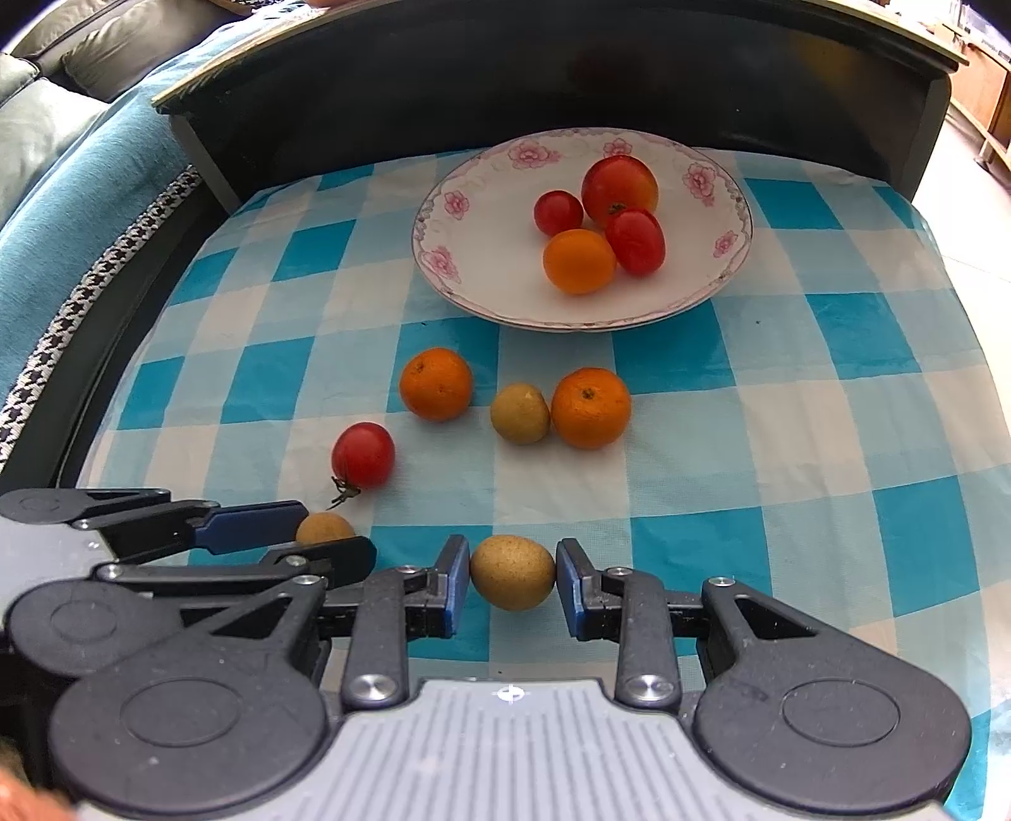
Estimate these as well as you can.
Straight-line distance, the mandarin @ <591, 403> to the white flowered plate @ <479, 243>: thirteen centimetres.
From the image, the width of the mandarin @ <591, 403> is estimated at three centimetres.
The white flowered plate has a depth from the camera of twenty-five centimetres.
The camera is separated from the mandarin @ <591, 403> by eighteen centimetres.
